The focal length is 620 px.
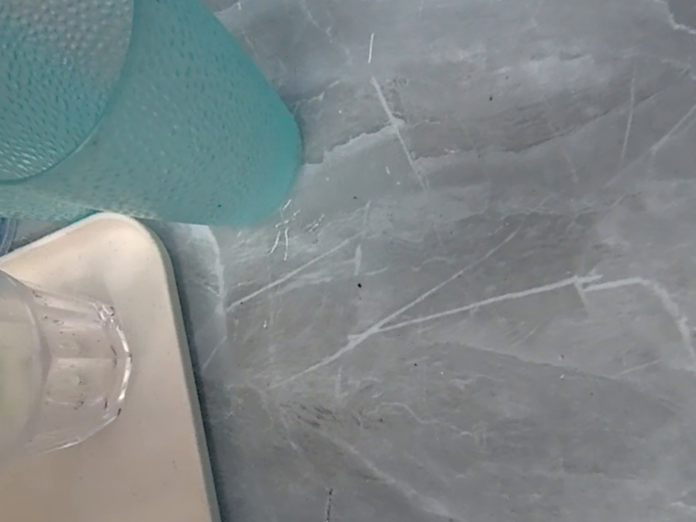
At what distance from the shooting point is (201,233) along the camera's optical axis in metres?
0.289

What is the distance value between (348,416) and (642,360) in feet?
0.371

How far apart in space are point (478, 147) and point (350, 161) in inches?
2.12

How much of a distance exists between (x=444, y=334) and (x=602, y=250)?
65mm

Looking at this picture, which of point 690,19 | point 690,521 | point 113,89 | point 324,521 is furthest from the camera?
point 324,521

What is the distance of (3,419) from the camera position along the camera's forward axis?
22.2 centimetres

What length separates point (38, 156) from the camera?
0.177 m

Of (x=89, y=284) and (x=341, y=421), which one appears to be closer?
(x=341, y=421)

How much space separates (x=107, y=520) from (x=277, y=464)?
9.1 centimetres

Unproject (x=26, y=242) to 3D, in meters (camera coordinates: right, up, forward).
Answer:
(-0.165, 0.007, 0.331)

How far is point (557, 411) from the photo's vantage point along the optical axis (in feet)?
0.717

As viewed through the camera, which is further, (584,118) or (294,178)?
(294,178)

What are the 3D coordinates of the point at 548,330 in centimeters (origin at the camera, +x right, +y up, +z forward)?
(7.4, -2.5, 22.4)

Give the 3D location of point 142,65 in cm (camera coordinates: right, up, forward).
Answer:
(-5.3, 4.7, 17.0)

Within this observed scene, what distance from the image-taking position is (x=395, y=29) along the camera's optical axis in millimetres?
265

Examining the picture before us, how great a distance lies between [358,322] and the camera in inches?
9.98

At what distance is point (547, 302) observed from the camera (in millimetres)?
226

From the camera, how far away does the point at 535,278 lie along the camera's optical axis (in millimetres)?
228

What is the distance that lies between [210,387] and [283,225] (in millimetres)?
75

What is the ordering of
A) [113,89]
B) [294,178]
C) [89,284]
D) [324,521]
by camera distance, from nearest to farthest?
[113,89] < [324,521] < [294,178] < [89,284]

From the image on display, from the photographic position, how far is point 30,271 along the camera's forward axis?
1.049 feet

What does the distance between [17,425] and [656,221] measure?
0.239 m

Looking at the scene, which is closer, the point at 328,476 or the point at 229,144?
the point at 229,144
